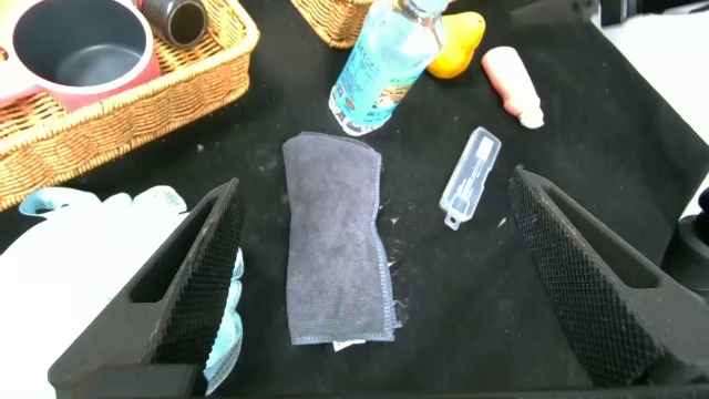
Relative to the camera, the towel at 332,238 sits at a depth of 11.7 inches.
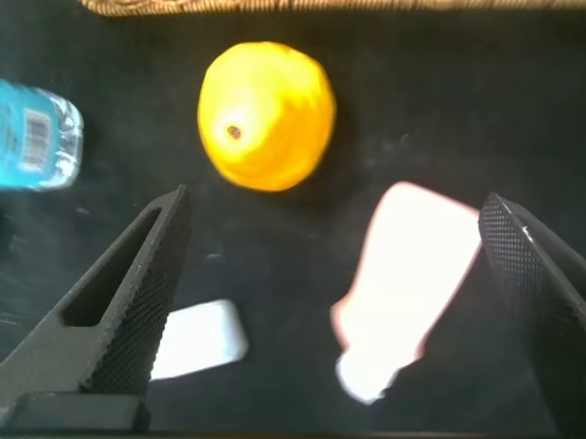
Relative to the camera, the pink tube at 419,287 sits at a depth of 7.7 inches.
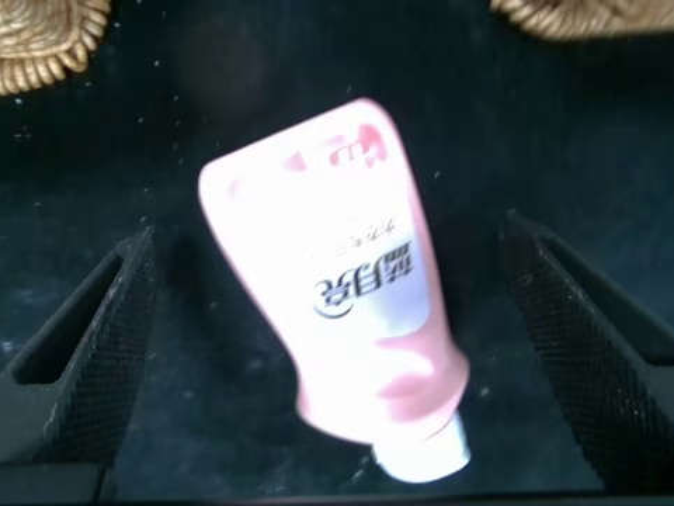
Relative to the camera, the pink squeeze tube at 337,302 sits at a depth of 4.7 inches.
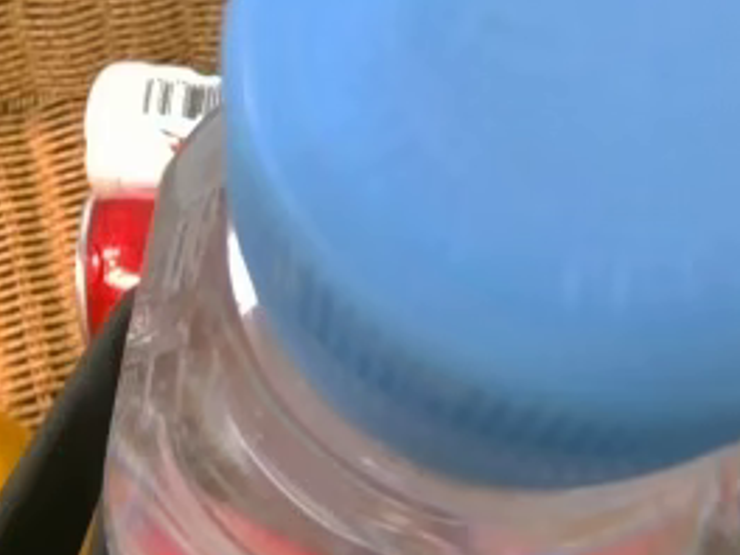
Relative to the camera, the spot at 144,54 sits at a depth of 14.7 inches.
